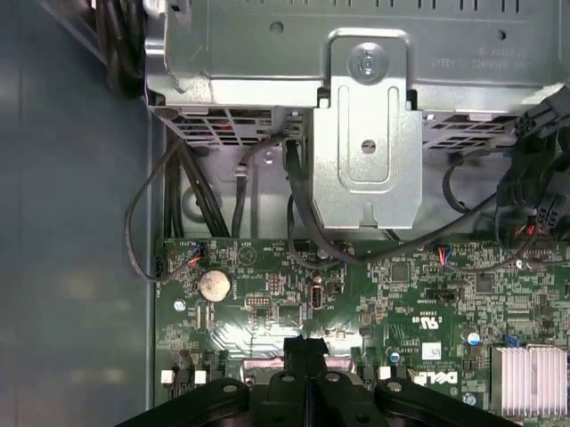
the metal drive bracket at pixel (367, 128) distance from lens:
15.4cm.
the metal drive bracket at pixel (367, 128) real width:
4.8cm.
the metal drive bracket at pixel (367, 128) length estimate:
8.7cm.
